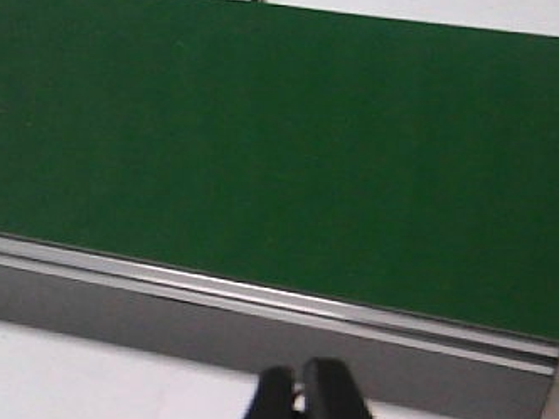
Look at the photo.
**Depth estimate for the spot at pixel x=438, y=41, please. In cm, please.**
35.7 centimetres

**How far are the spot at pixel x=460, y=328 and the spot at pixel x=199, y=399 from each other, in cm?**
12.1 centimetres

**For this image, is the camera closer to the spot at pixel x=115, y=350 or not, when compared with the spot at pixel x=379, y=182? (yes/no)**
No

